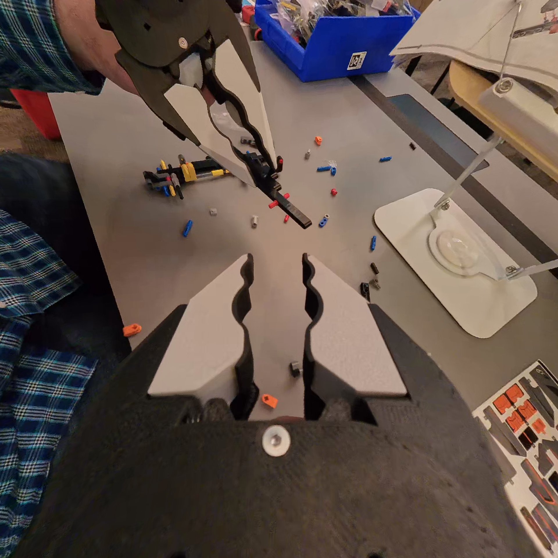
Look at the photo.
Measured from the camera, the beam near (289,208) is 219 millimeters away.
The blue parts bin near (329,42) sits 447 millimeters from the camera.
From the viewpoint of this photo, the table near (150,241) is 285 millimeters away.
